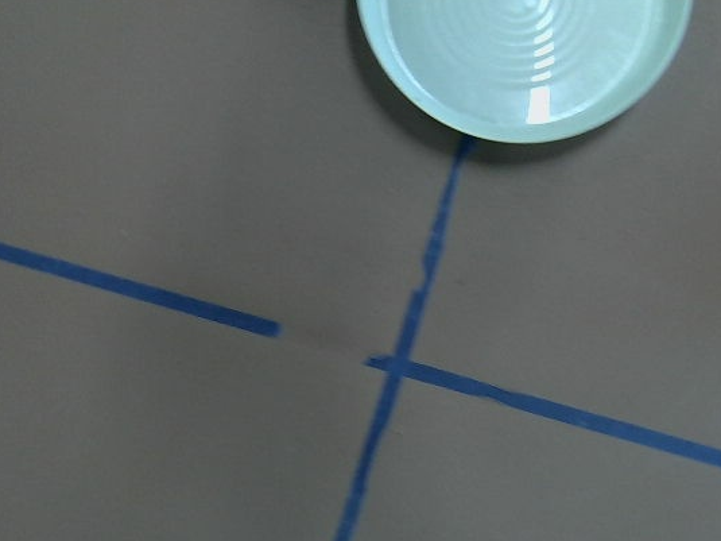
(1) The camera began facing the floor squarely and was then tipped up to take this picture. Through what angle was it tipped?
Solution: 5 deg
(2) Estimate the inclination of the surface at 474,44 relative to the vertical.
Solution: 88 deg
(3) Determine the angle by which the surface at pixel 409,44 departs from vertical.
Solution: 65 deg
